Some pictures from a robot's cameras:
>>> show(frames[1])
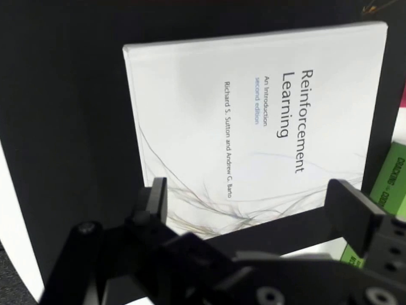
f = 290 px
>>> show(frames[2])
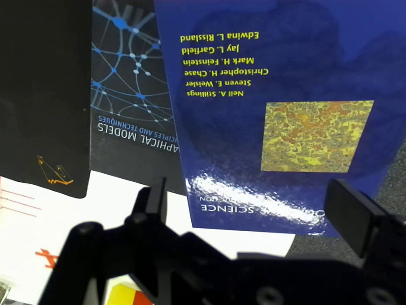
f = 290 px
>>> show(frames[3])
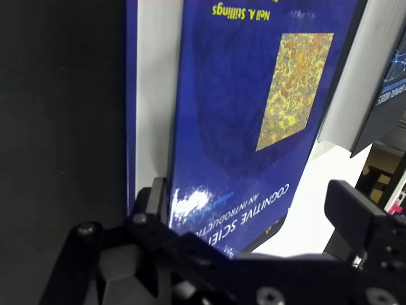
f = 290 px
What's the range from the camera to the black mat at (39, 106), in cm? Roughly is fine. 13
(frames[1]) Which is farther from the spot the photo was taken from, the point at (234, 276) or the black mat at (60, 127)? black mat at (60, 127)
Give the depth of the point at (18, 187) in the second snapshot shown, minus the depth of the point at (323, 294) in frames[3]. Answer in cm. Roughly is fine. 41
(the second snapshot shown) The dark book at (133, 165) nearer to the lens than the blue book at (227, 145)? Nope.
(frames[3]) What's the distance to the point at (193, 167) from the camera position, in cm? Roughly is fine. 16
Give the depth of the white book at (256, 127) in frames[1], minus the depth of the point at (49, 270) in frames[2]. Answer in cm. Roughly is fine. -46
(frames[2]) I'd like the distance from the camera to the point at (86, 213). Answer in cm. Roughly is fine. 52
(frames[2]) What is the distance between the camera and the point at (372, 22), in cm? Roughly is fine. 18
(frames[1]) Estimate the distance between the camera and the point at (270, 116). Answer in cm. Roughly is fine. 27
